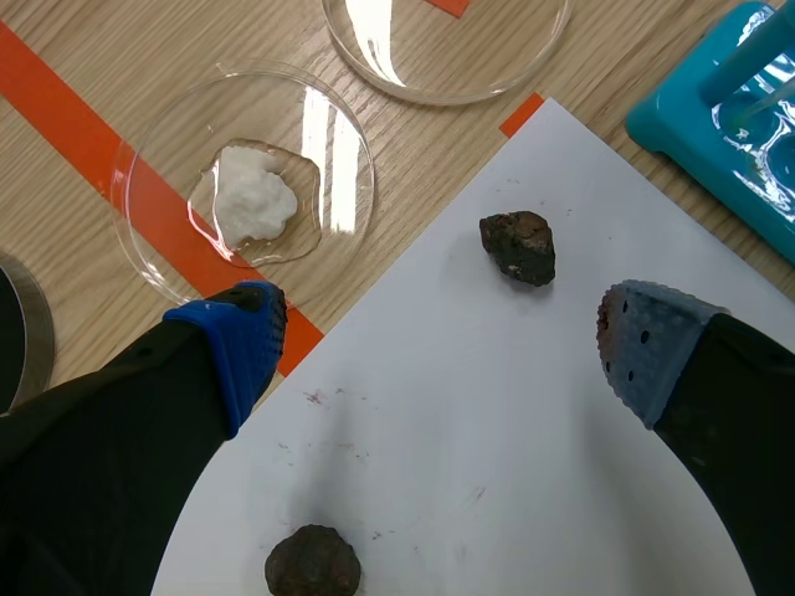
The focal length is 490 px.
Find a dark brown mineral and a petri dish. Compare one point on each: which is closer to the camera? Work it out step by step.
Dark brown mineral: at (313, 564), depth ≈ 14.4 cm
Petri dish: at (424, 55), depth ≈ 17.8 cm
Depths: 14.4 < 17.8
Closer to the camera: dark brown mineral
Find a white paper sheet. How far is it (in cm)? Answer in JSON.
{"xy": [454, 428], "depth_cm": 16.4}
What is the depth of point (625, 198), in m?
0.170
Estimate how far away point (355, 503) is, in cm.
16.3
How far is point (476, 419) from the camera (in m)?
0.164
